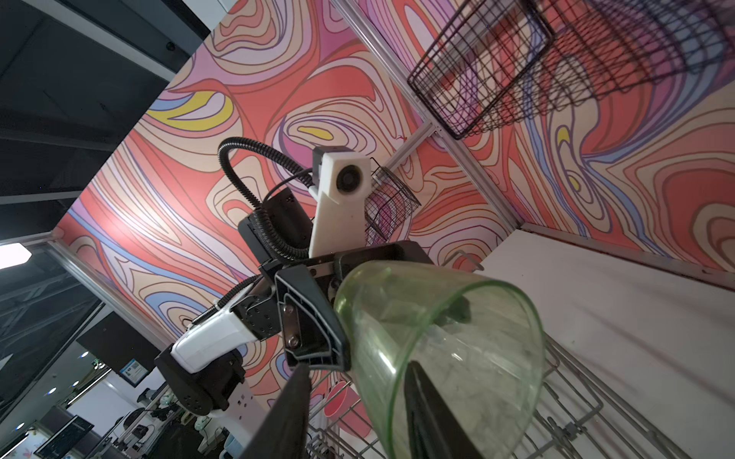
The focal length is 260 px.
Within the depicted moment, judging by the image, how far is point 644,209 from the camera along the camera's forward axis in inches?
15.75

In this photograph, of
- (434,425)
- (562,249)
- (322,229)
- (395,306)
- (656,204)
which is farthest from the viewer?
(562,249)

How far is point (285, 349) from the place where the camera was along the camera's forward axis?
0.576 feet

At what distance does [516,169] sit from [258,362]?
902 mm

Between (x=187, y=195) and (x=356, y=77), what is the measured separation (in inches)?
22.42

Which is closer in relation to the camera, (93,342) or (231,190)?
(231,190)

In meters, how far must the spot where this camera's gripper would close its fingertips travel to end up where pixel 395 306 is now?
0.029

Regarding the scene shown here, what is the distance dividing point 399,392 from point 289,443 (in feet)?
0.126

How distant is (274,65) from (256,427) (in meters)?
0.787

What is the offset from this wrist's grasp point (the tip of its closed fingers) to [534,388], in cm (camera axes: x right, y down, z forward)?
(7.6, 1.1, 1.1)

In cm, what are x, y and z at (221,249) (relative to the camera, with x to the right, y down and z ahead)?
(-38.9, 5.9, 76.5)

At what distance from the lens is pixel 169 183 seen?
0.726 m

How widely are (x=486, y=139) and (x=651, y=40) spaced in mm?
363

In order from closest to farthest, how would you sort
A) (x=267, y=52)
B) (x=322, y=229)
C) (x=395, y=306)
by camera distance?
(x=395, y=306), (x=322, y=229), (x=267, y=52)

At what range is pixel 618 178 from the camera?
0.402m

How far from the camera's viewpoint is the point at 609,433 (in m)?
0.314

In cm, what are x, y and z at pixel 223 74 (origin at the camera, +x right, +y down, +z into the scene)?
(-34.5, -38.9, 68.7)

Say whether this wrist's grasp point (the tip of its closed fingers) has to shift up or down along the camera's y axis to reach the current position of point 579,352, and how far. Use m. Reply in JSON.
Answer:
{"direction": "down", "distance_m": 0.130}

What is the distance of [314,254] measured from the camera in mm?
216

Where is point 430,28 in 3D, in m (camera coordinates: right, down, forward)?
(0.157, -0.375, 0.513)

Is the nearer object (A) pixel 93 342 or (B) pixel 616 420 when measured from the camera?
(B) pixel 616 420

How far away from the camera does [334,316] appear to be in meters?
0.133

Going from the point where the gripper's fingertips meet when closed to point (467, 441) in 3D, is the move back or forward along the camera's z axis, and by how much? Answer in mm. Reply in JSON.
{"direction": "back", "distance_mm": 35}

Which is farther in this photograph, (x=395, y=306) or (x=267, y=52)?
(x=267, y=52)

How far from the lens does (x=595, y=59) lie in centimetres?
32.0

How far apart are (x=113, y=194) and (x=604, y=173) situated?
1126 millimetres

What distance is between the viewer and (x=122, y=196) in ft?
2.383
